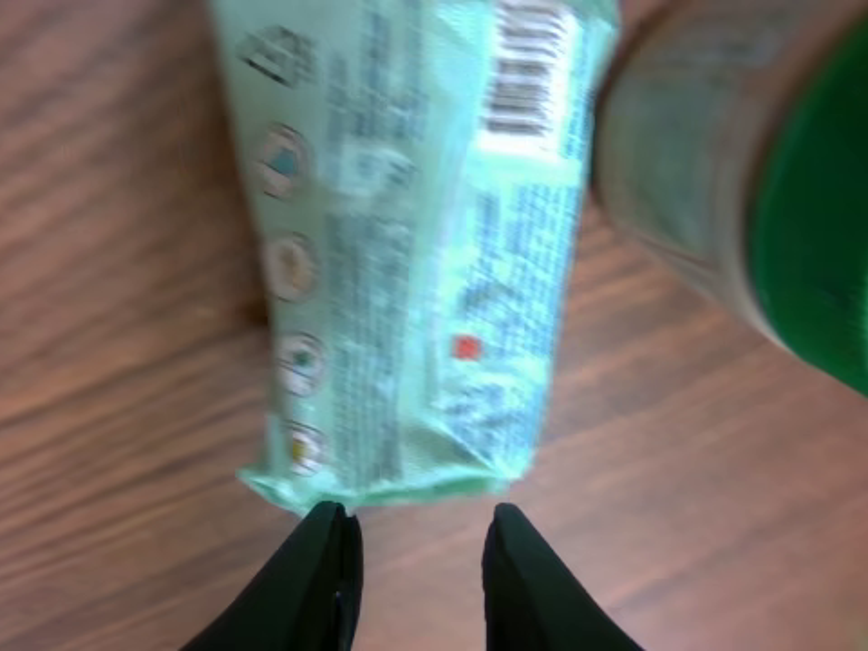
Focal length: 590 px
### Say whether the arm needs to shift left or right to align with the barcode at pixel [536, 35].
right

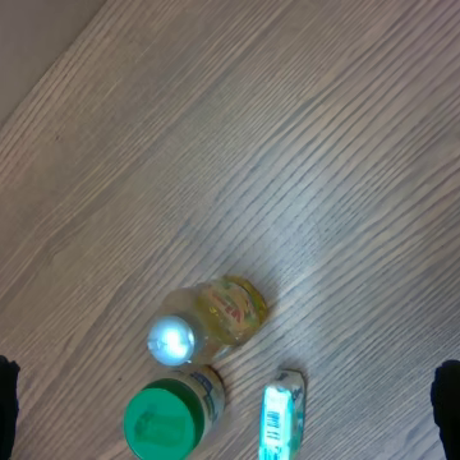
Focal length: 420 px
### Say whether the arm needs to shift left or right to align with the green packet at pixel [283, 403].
right

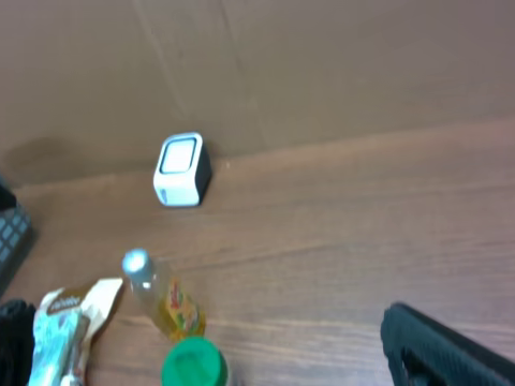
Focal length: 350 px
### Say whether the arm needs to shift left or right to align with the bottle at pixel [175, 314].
left

